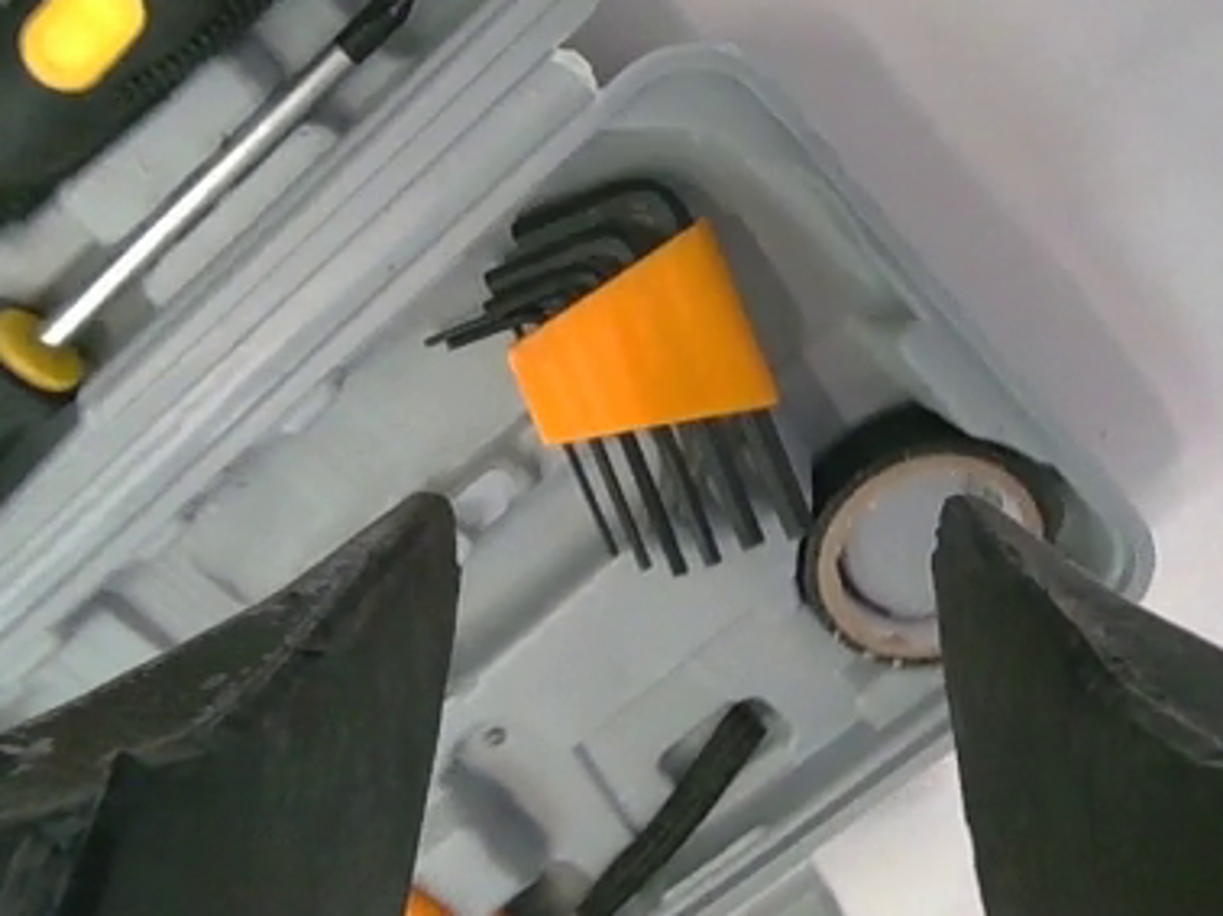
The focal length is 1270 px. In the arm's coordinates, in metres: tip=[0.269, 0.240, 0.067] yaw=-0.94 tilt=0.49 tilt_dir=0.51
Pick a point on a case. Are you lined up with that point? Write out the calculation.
Case: at (797, 144)
Going straight down, the gripper lands at: (676, 375)
Gap right in the image ≈ 0.017 m
Gap up in the image ≈ 0.035 m
Image right, in the arm's axes = (cos(yaw), sin(yaw)) = (cos(-0.94), sin(-0.94)) = (0.590, -0.808)
Image up, in the arm's axes = (-sin(yaw), cos(yaw)) = (0.808, 0.590)
Move = gap right × image right + gap up × image up = 0.017 × (0.590, -0.808) + 0.035 × (0.808, 0.590) = (0.038, 0.007) m
New position = tip + move = (0.269, 0.240) + (0.038, 0.007) = (0.307, 0.247) m
Length of the move = √(0.038² + 0.007²) = 0.039 m
Lined up (within 0.02 m)? 0.039 ≥ 0.02, so no
